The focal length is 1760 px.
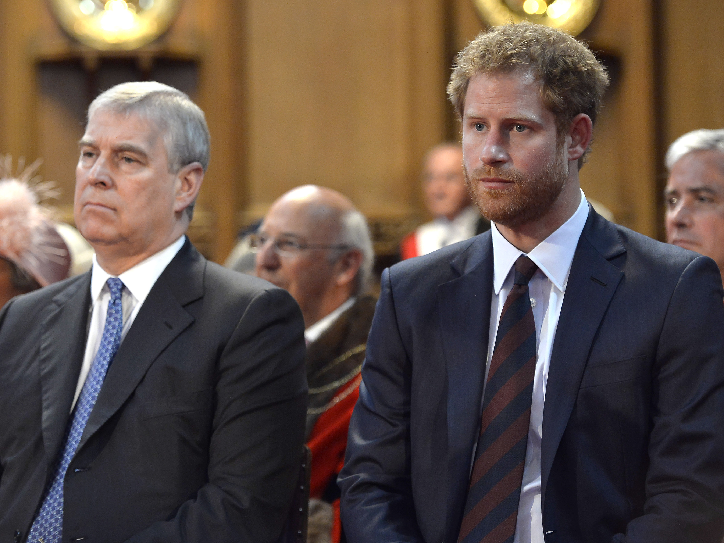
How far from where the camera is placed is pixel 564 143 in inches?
144

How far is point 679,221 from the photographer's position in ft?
17.9

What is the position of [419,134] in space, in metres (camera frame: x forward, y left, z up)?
(10.73, -0.35, 0.83)

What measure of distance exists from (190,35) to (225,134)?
700mm

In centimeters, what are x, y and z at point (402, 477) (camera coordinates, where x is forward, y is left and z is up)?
(379, -9, -44)

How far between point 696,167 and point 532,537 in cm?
228

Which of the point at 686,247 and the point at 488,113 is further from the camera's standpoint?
the point at 686,247

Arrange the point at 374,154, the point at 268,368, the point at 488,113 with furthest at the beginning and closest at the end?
the point at 374,154 → the point at 268,368 → the point at 488,113

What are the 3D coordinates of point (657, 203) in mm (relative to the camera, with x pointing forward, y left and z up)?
(10864, -1816, 420)

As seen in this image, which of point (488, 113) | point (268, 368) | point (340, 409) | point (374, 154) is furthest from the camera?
point (374, 154)

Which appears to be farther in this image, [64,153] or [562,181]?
[64,153]

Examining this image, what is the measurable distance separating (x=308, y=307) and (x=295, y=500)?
2.10 metres

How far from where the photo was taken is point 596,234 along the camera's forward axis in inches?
147

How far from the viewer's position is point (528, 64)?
3.58 metres

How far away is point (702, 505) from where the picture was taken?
10.8ft

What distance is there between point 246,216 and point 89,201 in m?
6.57

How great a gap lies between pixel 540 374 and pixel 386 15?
7.44 metres

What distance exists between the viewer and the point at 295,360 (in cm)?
436

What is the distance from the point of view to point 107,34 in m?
11.0

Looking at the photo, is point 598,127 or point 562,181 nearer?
point 562,181

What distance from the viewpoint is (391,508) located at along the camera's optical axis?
3.69 metres

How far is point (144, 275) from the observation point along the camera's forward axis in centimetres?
450

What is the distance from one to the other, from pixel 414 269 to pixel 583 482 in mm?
787
